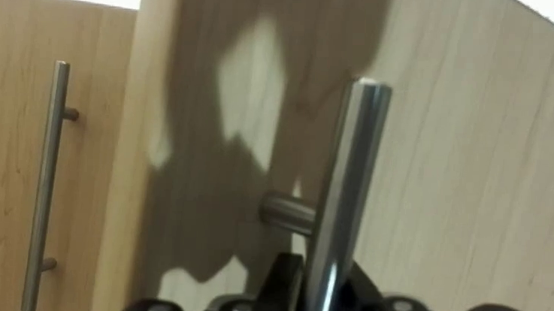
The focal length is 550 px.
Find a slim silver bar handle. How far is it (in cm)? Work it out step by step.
Location: (363, 112)
Edge pixels: (314, 221), (358, 231)
Span in pixels = √((358 − 314)² + (231 − 221)²) = 45 px
Physical span ≈ 1.1 cm
Distance = focal length × physical span ÷ span in pixels = 550 × 1.1 ÷ 45 = 13.4 cm
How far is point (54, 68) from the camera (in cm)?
44.9
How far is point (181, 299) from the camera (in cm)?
15.4
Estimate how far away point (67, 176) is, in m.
0.46
